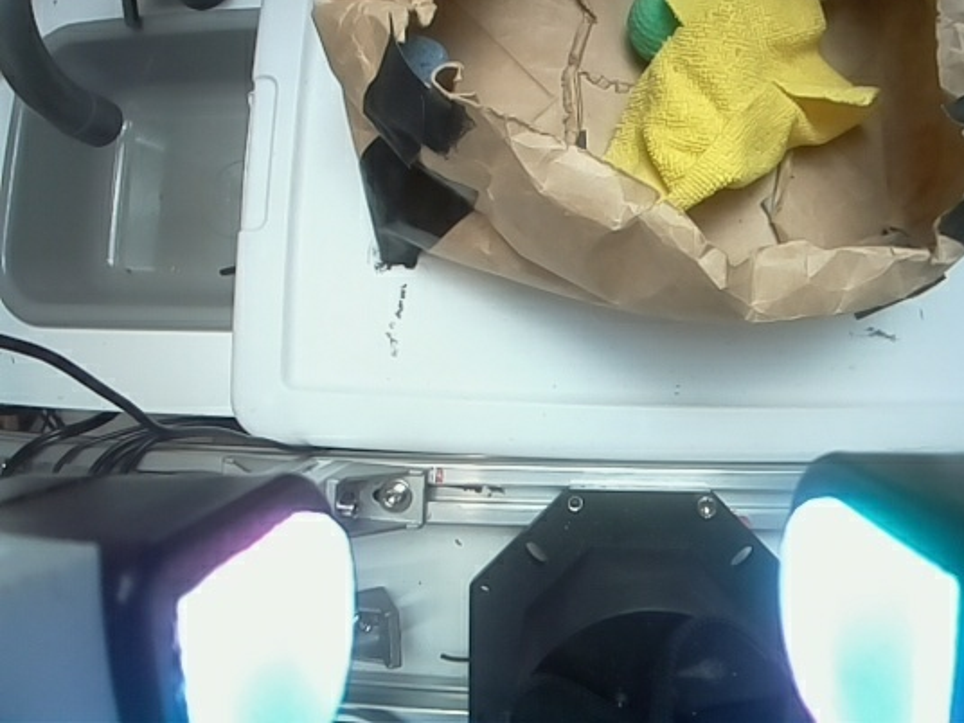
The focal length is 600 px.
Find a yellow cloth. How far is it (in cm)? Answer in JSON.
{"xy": [738, 67], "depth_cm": 24.3}
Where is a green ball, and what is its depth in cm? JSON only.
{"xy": [653, 13], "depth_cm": 27.2}
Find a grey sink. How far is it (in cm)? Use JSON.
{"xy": [117, 200], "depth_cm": 33.5}
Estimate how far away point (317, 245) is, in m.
0.30
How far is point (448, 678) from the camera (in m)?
0.29
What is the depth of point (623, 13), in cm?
30.3
